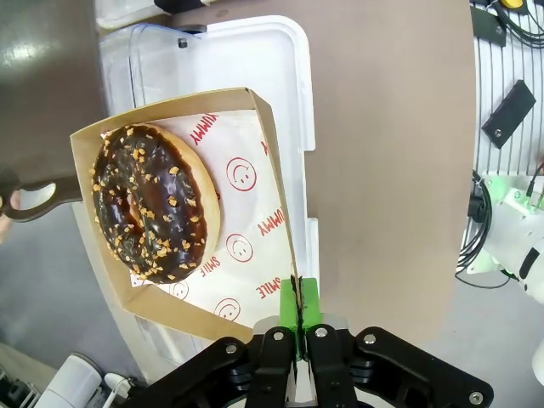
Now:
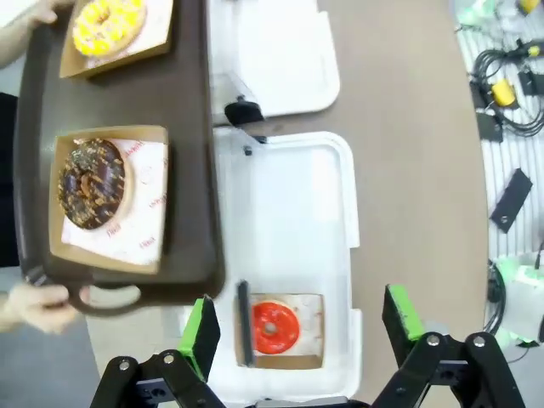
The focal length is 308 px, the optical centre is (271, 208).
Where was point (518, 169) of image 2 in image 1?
[521, 81]
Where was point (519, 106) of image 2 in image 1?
[528, 13]
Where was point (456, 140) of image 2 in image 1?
[444, 34]
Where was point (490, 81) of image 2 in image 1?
out of view
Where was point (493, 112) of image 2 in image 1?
[496, 12]
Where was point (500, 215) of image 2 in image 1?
[494, 127]
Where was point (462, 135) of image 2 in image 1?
[453, 30]
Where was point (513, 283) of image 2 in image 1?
[501, 205]
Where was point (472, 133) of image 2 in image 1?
[465, 29]
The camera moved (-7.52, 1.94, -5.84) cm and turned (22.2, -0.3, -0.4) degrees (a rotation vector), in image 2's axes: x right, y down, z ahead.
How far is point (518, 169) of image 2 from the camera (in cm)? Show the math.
Same point in image 1: (521, 81)
Lens distortion: too large to triangulate
Estimated depth ~ 54.7 cm
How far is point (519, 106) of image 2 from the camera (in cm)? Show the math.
Same point in image 1: (528, 13)
Lens distortion: too large to triangulate
Estimated depth ~ 54.8 cm
